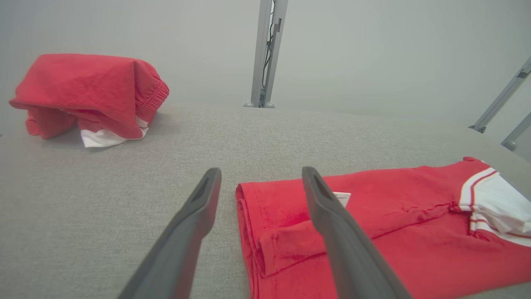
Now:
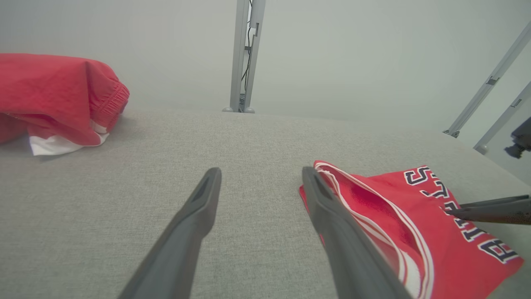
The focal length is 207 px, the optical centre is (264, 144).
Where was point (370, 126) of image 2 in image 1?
[394, 121]
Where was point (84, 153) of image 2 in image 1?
[128, 145]
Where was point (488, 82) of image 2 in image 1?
[519, 75]
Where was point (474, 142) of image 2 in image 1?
[501, 138]
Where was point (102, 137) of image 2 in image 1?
[143, 131]
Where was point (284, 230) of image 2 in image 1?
hidden
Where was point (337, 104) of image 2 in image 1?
[358, 98]
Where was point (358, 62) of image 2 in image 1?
[381, 56]
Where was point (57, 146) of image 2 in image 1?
[105, 139]
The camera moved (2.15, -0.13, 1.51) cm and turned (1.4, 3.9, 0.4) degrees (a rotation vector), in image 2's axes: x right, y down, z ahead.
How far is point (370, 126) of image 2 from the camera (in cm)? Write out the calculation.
In image 1: (394, 121)
Lens distortion: small
Corrected for the turn = (394, 121) rotated by (-1.4, -3.9, -0.4) degrees = (375, 126)
Parallax in x = 375 − 370 = 5 px, too small to triangulate
Depth ≈ 48.4 cm
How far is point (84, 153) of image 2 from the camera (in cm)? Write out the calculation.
In image 1: (128, 145)
Lens distortion: too large to triangulate
Depth ≈ 25.4 cm
